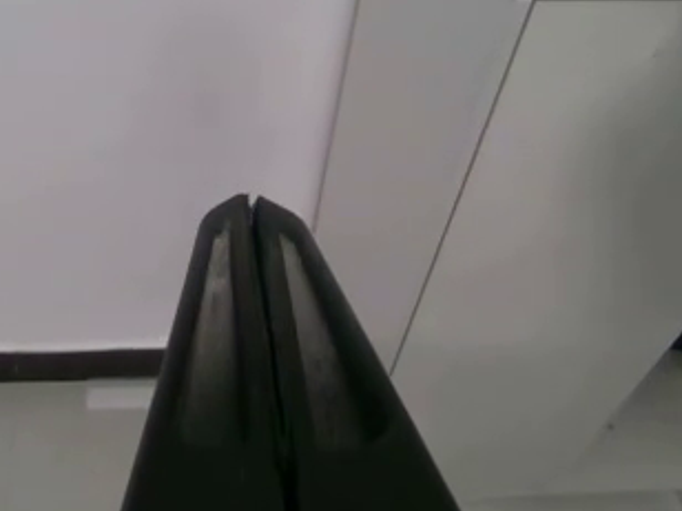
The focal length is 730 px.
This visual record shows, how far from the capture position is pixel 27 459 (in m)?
1.02

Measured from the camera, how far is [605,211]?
1.881 feet

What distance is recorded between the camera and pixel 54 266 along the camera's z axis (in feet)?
3.04

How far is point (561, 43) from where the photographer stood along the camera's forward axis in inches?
17.73

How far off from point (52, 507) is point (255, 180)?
56.0cm

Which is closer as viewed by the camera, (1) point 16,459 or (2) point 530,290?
(2) point 530,290

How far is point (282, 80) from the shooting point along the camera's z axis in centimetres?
79.0

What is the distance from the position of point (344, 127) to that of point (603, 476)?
603 mm

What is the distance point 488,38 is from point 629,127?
0.11 m

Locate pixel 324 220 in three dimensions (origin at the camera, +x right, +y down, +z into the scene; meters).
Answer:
(-0.023, -0.043, 0.892)

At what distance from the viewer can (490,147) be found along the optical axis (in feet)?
1.63

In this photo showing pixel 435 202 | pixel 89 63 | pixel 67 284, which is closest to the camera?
pixel 435 202

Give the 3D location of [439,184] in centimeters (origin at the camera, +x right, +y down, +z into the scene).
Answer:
(7.0, -5.3, 56.7)

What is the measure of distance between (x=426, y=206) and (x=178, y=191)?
0.39 metres

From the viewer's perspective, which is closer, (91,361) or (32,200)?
(32,200)

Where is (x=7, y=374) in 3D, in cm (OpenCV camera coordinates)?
(-52.1, 18.9, 106.8)

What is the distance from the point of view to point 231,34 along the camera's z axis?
2.410ft

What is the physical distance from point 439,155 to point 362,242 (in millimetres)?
201

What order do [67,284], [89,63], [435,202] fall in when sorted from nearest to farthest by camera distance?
[435,202]
[89,63]
[67,284]

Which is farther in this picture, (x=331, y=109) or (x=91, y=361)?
(x=91, y=361)

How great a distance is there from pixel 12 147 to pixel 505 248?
54.3 centimetres

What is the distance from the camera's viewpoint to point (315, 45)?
767 millimetres

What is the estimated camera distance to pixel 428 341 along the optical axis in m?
0.66
